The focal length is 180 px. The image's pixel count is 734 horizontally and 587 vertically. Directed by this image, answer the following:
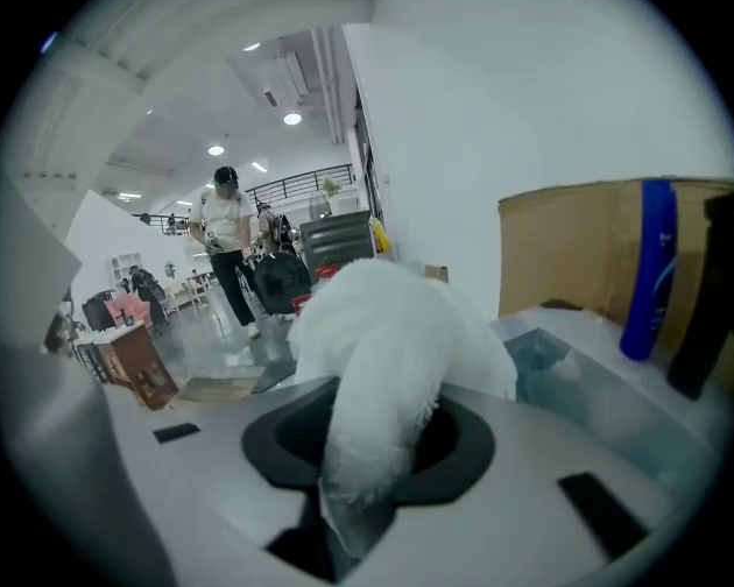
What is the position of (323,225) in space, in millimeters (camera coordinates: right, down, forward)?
(-292, -454, 1097)

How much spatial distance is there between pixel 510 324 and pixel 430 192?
768 millimetres

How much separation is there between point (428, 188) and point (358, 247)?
576mm

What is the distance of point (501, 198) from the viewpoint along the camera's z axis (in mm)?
353

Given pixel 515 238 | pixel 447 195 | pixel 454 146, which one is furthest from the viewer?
pixel 447 195

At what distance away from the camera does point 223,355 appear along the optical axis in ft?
4.28

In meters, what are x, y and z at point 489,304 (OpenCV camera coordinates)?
(0.402, 0.038, 0.503)

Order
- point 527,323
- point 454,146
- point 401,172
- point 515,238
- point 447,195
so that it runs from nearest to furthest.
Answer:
point 527,323 < point 515,238 < point 454,146 < point 447,195 < point 401,172

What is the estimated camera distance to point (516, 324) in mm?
208

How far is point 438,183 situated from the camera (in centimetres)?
65.3

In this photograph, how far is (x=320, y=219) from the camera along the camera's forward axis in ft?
3.56

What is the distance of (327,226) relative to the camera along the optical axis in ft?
3.62

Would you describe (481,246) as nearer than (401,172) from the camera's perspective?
Yes

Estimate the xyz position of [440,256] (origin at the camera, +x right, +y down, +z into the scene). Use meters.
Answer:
(0.362, -0.178, 0.804)

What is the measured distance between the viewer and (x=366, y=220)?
1.11 metres

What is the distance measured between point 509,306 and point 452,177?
0.50 m

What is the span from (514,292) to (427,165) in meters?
0.70

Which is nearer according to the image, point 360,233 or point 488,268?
point 488,268

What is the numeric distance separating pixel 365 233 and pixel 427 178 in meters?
0.53

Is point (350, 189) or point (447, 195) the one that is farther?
point (350, 189)

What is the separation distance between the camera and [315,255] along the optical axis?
114.4cm

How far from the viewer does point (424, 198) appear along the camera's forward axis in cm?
83.1

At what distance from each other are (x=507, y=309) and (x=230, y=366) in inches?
69.57
